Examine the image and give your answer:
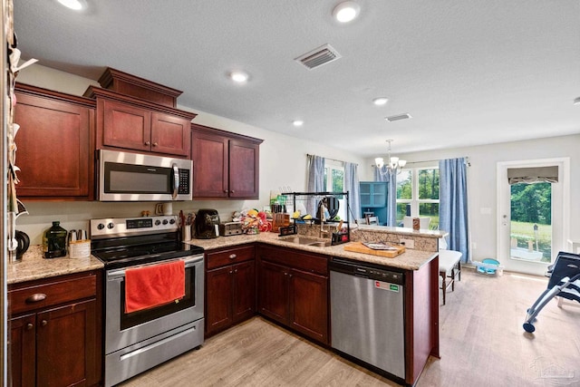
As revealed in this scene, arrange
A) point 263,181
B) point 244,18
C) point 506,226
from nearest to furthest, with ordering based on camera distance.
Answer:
point 244,18 < point 263,181 < point 506,226

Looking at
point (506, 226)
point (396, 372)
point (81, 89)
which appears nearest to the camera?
point (396, 372)

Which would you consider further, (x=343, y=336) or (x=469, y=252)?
(x=469, y=252)

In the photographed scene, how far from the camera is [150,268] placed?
2.05 meters

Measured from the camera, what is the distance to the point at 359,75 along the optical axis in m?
2.35

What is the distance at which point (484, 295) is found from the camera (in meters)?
3.78

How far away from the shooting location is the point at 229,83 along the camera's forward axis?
2.54 meters

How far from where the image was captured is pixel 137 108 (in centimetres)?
235

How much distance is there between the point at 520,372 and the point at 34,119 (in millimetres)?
4208

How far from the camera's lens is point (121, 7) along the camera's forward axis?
5.02 feet

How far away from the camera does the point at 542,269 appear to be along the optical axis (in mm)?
4695

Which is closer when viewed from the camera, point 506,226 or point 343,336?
point 343,336

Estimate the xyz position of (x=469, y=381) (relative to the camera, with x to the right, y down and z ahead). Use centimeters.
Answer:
(138, 144, 201)

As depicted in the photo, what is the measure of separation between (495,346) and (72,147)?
4.09 m

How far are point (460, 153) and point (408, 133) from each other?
1.97 metres

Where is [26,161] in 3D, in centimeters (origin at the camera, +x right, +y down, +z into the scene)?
(-189, -23, 188)

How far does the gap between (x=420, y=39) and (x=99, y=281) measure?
9.21 ft

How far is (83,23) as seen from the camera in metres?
1.67

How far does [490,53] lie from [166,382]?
3473mm

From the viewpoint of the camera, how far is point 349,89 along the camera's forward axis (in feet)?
8.68

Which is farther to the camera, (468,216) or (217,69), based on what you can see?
(468,216)

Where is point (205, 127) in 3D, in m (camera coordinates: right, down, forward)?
(-0.95, -0.74, 2.95)

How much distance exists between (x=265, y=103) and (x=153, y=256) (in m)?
1.99
